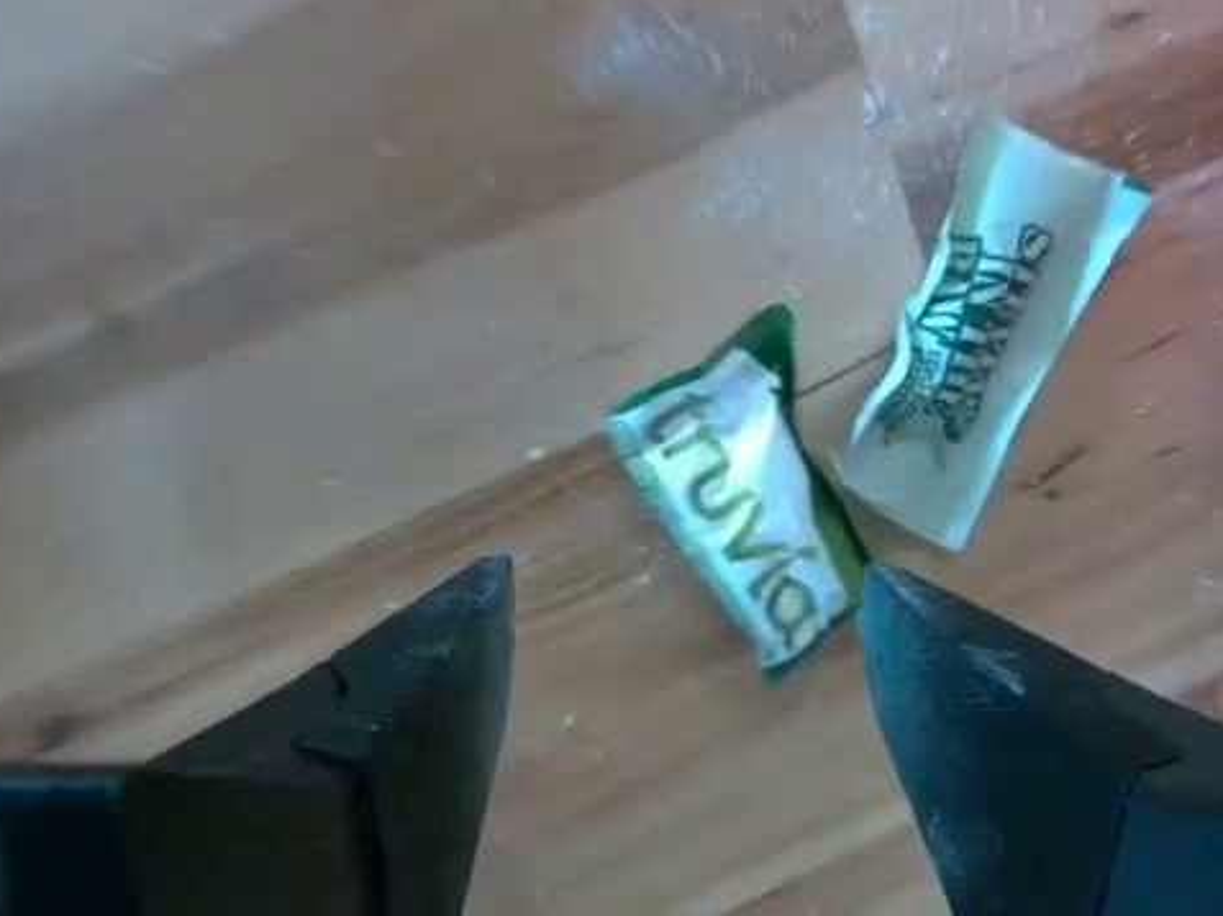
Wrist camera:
Sweeping your eyes across this photo in one direction, from which side, right or left, should you start so that the green-and-white Truvia sachet at column 1047, row 211 is seen before the green sachet at column 706, row 442?
Right.
If the image is split into two equal columns numbered 0 and 1 from the left, which holds the green-and-white Truvia sachet at column 1047, row 211, column 1 or column 0?
Column 1.
